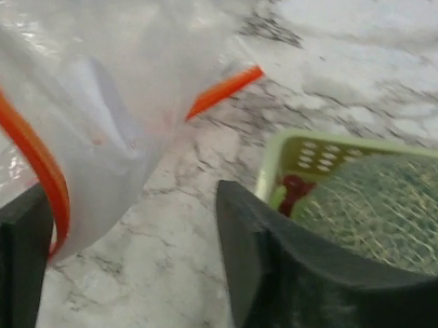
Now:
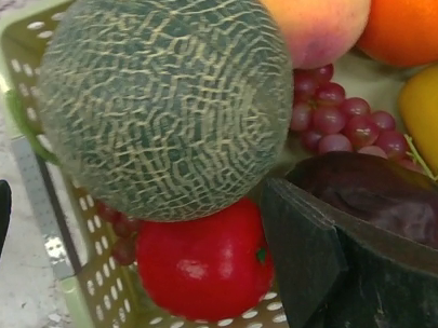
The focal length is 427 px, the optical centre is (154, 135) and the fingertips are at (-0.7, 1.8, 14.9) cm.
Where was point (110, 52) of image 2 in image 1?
[405, 217]
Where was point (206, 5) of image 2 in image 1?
out of view
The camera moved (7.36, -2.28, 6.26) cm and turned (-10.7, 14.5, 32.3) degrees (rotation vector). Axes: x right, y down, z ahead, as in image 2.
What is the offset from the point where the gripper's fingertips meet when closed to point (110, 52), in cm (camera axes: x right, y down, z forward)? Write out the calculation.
In image 1: (405, 217)
Lens distortion: small
With the camera's turn undone = (405, 217) rotated by (10.7, -14.5, -32.3) degrees = (266, 32)
Parallax in x = 266 - 110 = 156 px
Pixels from centre = 266 - 154 = 112 px
Depth = (focal length * move right - pixels from centre * move ahead) / parallax = (427 * 7.36 - 112 * 6.26) / 156 = (3142.72 - 701.12) / 156 = 2441.6 / 156 = 15.7 cm
Right of the camera = (x - centre x) * depth / focal length = (110 - 154) * 15.7 / 427 = -1.6 cm
Down from the camera = (y - centre y) * depth / focal length = (52 - 135) * 15.7 / 427 = -3.1 cm
Offset = (right, down, depth) - fingertips = (-1.6, -3.1, 15.7) - (-0.7, 1.8, 14.9) = (-0.9, -4.9, 0.8) cm
Between the fingers? no
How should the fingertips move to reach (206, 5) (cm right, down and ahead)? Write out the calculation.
In image 1: out of view, so can't triangulate
Depth: about 15.8 cm
Right of the camera = (x - centre x) * depth / focal length = (206 - 154) * 15.8 / 427 = 1.9 cm
Down from the camera = (y - centre y) * depth / focal length = (5 - 135) * 15.8 / 427 = -4.8 cm
Offset = (right, down, depth) - fingertips = (1.9, -4.8, 15.8) - (-0.7, 1.8, 14.9) = (2.6, -6.6, 0.9) cm
Between the fingers? no
